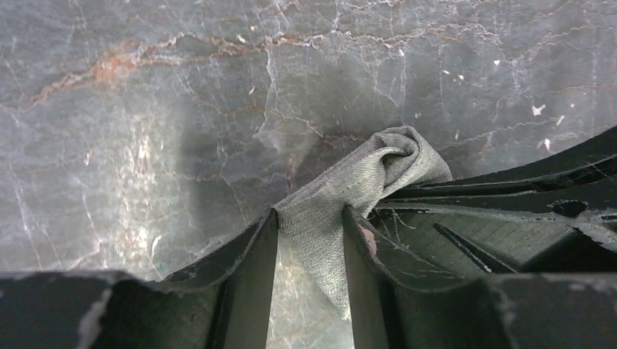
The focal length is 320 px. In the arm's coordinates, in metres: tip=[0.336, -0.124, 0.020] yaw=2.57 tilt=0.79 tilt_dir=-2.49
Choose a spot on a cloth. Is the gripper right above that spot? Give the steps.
Cloth: at (395, 161)
Spot straight below the gripper: (309, 214)
Gap right in the picture ≈ 0.035 m
Gap up in the picture ≈ 0.026 m
Picture right, in the arm's axes = (cos(yaw), sin(yaw)) = (cos(2.57), sin(2.57)) = (-0.841, 0.541)
Picture up, in the arm's axes = (-sin(yaw), cos(yaw)) = (-0.541, -0.841)
Move = gap right × picture right + gap up × picture up = 0.035 × (-0.841, 0.541) + 0.026 × (-0.541, -0.841) = (-0.044, -0.003) m
New position = tip + move = (0.336, -0.124) + (-0.044, -0.003) = (0.292, -0.127) m
Length of the move = √((-0.044)² + (-0.003)²) = 0.044 m
Lined up (within 0.02 m)? 0.044 ≥ 0.02, so no
